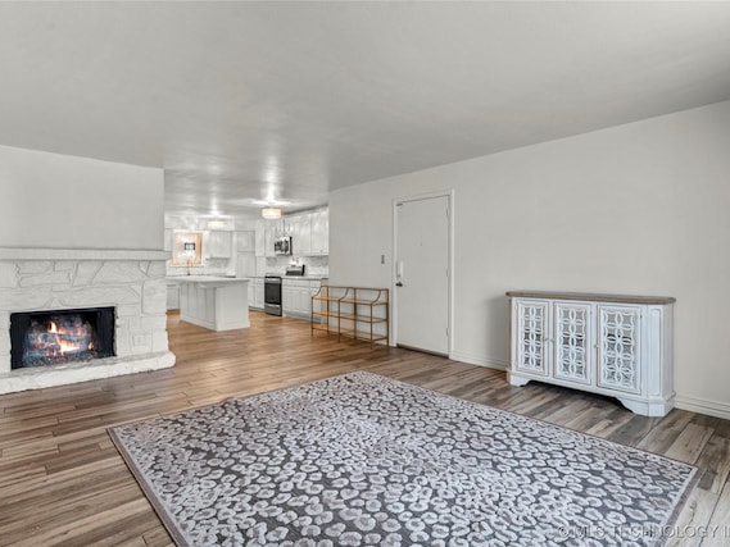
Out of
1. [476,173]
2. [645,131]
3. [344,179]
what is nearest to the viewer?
[645,131]

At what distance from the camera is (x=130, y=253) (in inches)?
190

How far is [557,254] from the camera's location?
4103 mm

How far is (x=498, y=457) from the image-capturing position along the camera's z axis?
2528 millimetres

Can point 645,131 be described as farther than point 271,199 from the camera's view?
No

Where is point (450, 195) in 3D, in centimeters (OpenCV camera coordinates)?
(105, -95, 506)

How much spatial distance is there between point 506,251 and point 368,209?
240 centimetres

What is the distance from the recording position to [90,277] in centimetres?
468

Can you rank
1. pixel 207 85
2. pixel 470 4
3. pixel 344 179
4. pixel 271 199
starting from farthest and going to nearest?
pixel 271 199, pixel 344 179, pixel 207 85, pixel 470 4

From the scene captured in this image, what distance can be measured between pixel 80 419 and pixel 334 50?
330 cm

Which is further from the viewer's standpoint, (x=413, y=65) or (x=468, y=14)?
(x=413, y=65)

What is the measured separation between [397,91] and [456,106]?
1.87ft

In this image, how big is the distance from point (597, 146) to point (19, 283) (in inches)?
226

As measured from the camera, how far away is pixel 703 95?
117 inches

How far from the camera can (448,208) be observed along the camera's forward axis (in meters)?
5.11

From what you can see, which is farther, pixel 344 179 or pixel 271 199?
pixel 271 199

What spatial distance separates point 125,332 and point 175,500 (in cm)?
329

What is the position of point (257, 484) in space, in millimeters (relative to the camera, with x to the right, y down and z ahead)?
(-574, 1135, 2269)

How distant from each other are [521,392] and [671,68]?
277 cm

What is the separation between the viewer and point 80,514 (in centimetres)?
208

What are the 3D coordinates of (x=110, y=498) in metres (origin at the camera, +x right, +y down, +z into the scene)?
(-1.30, 1.16, 2.20)

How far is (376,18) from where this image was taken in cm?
205

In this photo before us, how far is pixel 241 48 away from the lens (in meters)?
2.35
